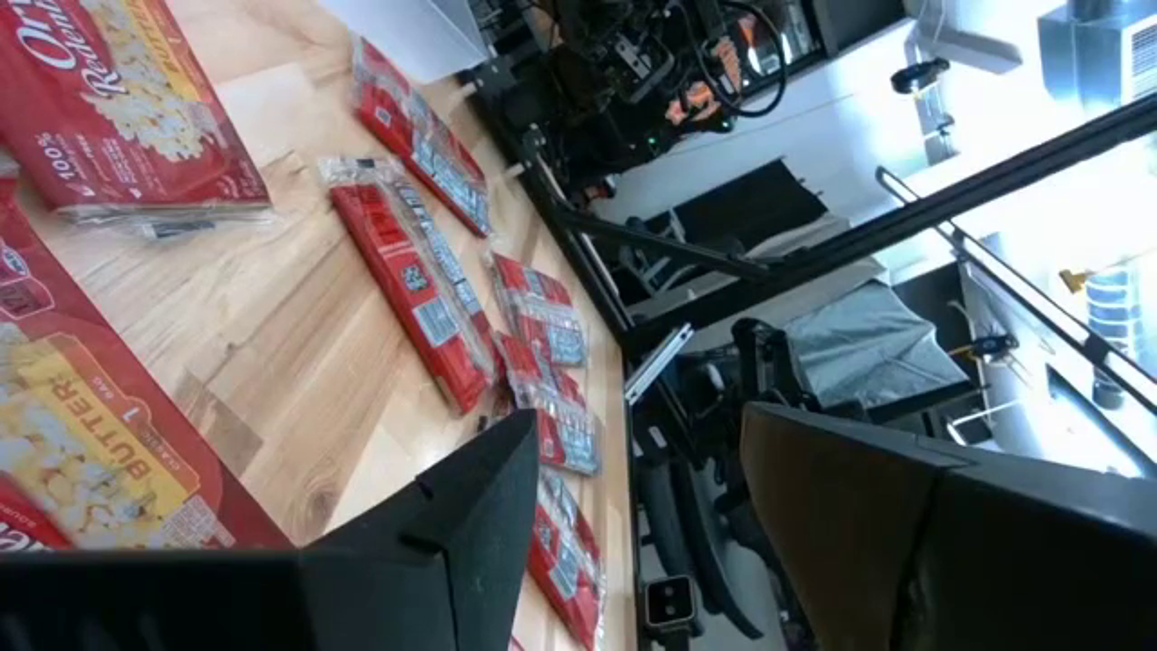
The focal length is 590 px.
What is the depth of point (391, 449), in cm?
32.4
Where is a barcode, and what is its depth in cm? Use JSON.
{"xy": [440, 326], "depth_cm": 39.5}
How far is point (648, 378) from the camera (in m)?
0.879
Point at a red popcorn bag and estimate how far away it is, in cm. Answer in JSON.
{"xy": [395, 114], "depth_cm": 47.1}
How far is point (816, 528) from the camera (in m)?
0.075
